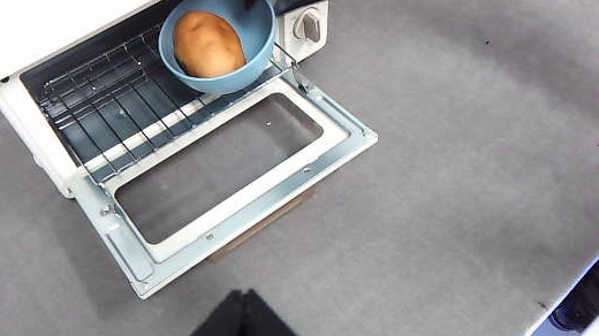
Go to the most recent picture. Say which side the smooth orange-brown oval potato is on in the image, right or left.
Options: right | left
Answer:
left
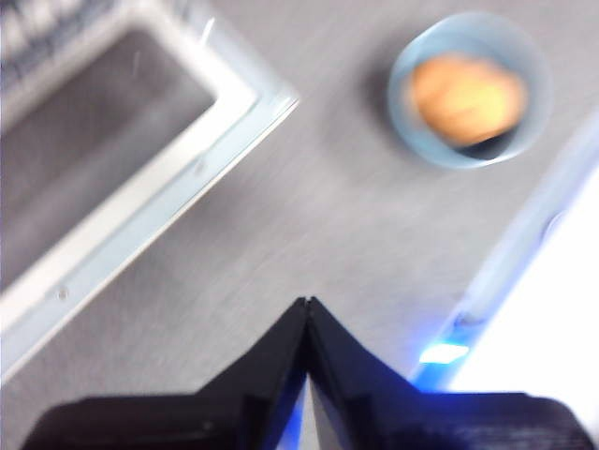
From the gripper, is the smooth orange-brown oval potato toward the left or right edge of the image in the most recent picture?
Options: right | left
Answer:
right
